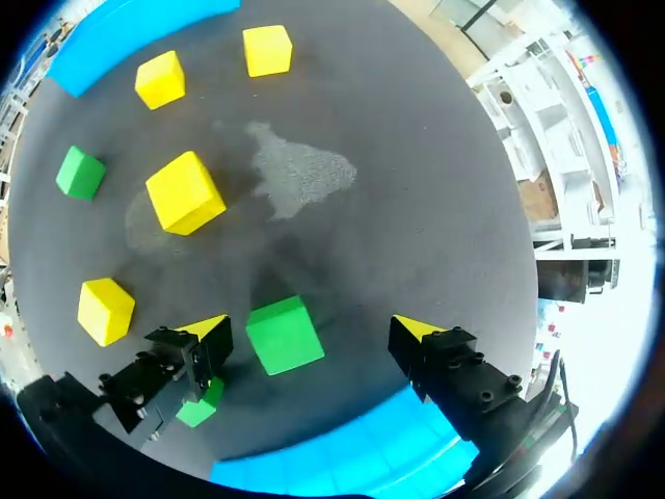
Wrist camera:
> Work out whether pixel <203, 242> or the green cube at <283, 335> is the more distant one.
pixel <203, 242>
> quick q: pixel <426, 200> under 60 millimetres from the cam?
nope
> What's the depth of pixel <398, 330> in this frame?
102 millimetres
